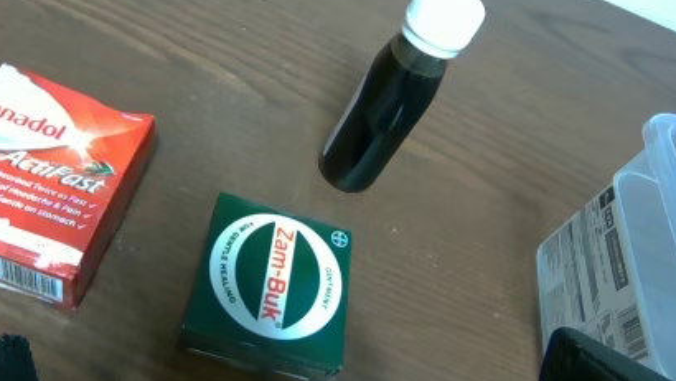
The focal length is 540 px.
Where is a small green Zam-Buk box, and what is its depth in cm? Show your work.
Location: (269, 294)
Opposite edges: (256, 369), (296, 218)
Apparent size = sqrt((296 - 256)**2 + (369 - 218)**2) = 156 px
Actual size ~ 6.5 cm
Distance from the camera = focal length * actual size / apparent size = 540 * 6.5 / 156 = 22.5 cm
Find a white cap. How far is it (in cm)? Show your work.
Location: (445, 10)
Opposite edges: (411, 2), (474, 34)
Apparent size = sqrt((474 - 411)**2 + (34 - 2)**2) = 71 px
Actual size ~ 2.9 cm
Distance from the camera = focal length * actual size / apparent size = 540 * 2.9 / 71 = 22.1 cm
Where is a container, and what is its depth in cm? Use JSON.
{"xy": [670, 266], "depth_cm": 21.1}
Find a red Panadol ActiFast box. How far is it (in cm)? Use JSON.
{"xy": [2, 211], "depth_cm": 19.4}
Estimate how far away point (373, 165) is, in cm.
27.1
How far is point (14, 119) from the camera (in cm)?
21.9
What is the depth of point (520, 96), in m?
0.395
